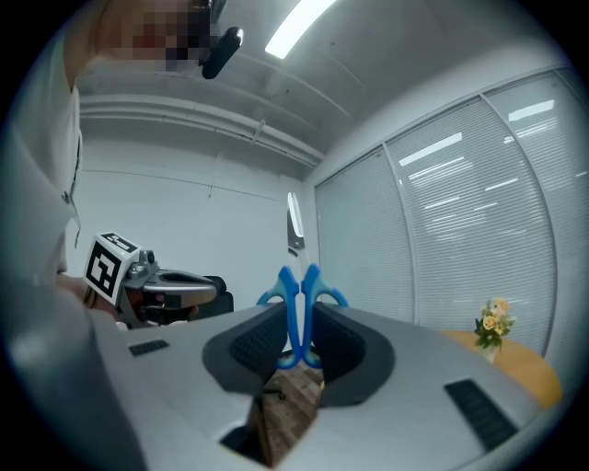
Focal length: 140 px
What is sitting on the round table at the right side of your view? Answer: It is a small bunch of yellow and peach flowers with green leaves.
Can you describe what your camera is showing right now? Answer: I see a pair of blue-handled scissors held upright between my gripper's dark jaws in a white-walled room, with a person and another gripper-like device on the left and glass panels with blinds on the right.
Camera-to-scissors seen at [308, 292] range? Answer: 0.11 m
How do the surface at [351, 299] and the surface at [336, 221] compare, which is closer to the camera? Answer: the surface at [351, 299]
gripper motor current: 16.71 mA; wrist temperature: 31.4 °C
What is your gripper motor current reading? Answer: My gripper motor current reads 16.71 mA.
